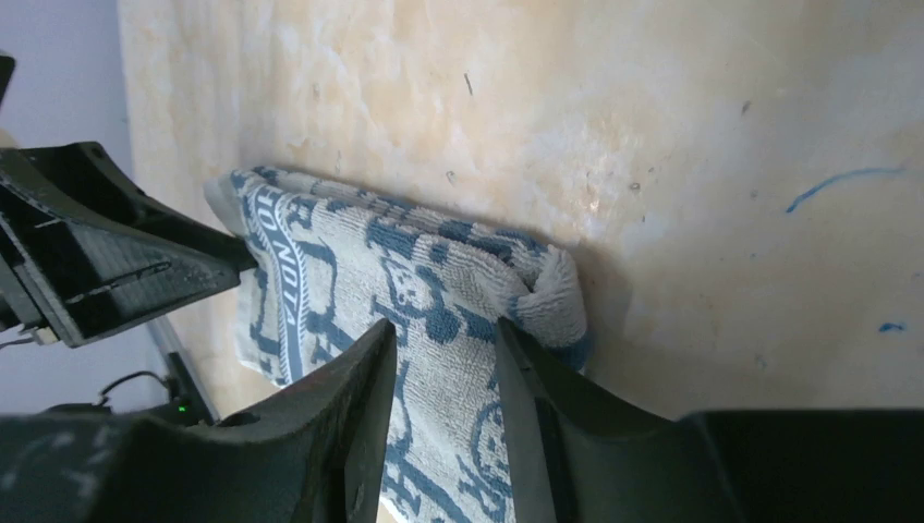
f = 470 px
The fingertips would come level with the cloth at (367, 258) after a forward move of 3.9 centimetres.
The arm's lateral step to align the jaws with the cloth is 3.2 centimetres left.
